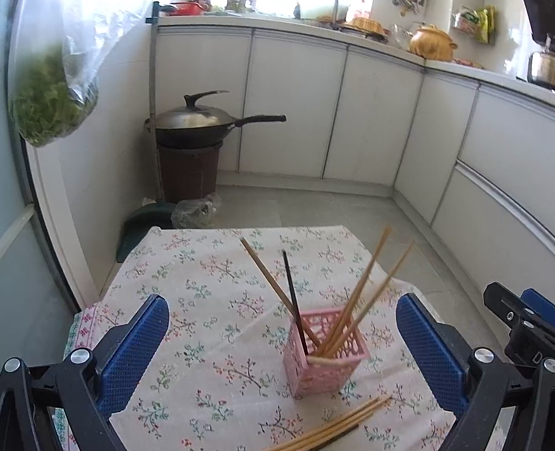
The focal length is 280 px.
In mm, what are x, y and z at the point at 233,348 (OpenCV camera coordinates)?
(-62, 173, 367)

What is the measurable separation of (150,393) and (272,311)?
0.222 meters

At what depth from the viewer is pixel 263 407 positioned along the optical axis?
0.299 meters

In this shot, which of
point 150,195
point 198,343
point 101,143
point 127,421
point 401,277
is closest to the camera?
point 127,421

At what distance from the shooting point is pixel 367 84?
1.084 metres

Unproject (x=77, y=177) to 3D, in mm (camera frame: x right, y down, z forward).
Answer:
(-478, -112, 540)

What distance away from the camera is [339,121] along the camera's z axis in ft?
3.871

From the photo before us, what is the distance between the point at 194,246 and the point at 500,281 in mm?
902

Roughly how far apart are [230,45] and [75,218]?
855 mm

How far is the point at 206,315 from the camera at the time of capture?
407 millimetres

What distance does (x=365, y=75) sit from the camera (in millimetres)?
1062

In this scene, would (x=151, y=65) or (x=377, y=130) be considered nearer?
(x=151, y=65)

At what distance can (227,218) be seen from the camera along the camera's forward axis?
111.3 cm

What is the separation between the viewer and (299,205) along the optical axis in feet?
4.167

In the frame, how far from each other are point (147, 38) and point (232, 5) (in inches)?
29.85

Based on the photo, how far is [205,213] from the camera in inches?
32.39

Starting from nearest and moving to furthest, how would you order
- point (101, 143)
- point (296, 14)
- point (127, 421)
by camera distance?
point (127, 421) < point (101, 143) < point (296, 14)

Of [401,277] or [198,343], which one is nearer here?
[198,343]

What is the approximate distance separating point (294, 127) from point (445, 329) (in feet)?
3.923

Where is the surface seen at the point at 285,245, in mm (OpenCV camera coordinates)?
(16, 39, 566)

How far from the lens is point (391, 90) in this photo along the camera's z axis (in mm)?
1106

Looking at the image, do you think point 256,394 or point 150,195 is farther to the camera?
point 150,195

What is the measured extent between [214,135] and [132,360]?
0.894 metres
